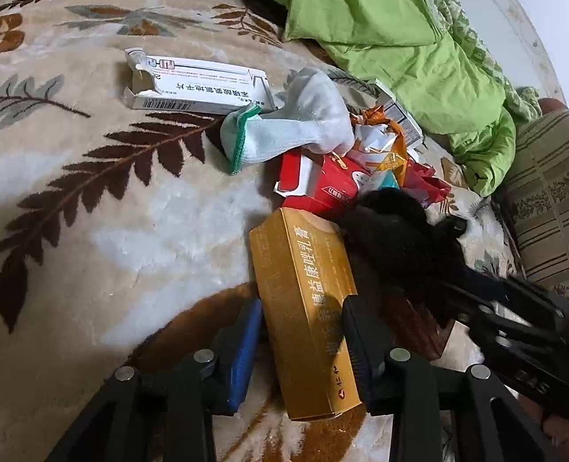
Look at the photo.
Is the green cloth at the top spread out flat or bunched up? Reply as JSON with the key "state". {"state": "bunched up"}
Give the depth of the gold carton at (304, 314) relative to the camera. ~110 mm.
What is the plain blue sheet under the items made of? The sheet under the items isn't plain blue; it's a pale one with brown and grey leaf patterns, and I can't tell what it's made of.
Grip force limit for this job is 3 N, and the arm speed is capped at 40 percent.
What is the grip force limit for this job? 3 N
camera to the white box at (199, 87) distance pls ~162 mm.
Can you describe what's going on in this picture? A black gripper is reaching toward a gold carton on a leaf-patterned sheet, with small boxes, wrappers and a crumpled white item nearby and a green cloth behind.
Tell me the distance from the viewpoint to the leaf-patterned blanket at (83, 203). ~102 mm.
